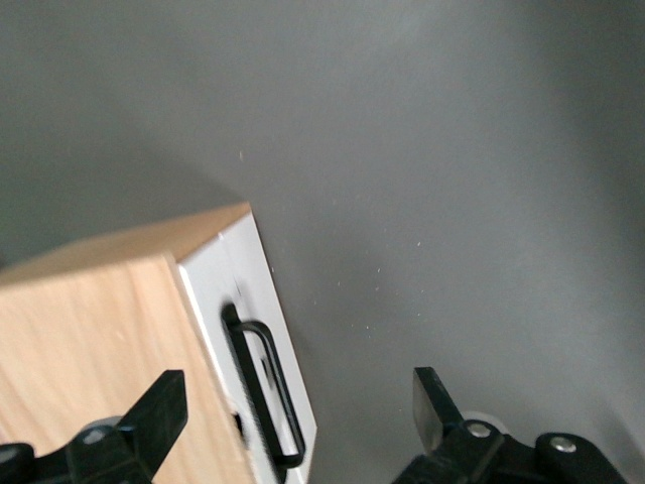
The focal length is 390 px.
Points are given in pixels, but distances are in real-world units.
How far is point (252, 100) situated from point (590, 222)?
1.358ft

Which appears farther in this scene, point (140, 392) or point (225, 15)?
point (225, 15)

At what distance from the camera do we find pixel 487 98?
42.0 cm

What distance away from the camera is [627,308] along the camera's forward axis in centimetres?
47.4

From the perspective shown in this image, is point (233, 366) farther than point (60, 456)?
Yes

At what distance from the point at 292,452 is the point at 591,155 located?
1.489 ft

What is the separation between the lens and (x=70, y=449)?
0.101m

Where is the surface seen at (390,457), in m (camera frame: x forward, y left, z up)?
(0.580, -0.097, -0.315)

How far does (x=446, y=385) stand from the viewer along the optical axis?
53.3cm

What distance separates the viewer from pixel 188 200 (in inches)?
19.29

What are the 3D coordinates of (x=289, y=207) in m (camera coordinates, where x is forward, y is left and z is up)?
(0.479, 0.044, 0.048)

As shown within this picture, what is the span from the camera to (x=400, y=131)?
1.443 ft

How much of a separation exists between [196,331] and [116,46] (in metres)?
0.357

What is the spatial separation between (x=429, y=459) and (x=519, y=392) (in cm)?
52.0

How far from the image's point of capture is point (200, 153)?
471 millimetres

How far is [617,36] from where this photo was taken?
15.38 inches

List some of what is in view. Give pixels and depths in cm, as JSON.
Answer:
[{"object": "handle", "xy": [265, 392], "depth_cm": 38.4}]

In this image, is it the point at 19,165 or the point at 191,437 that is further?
the point at 19,165
